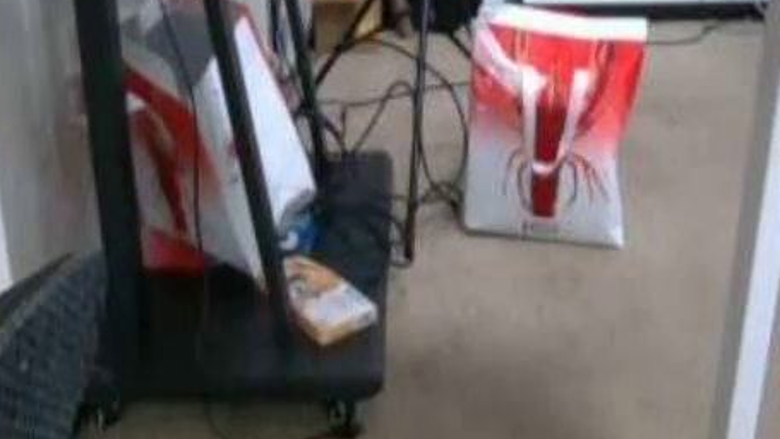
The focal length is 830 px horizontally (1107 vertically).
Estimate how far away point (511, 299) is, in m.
1.368
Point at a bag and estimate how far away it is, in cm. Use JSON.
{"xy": [554, 76], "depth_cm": 143.5}
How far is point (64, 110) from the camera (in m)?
1.100
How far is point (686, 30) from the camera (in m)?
2.784
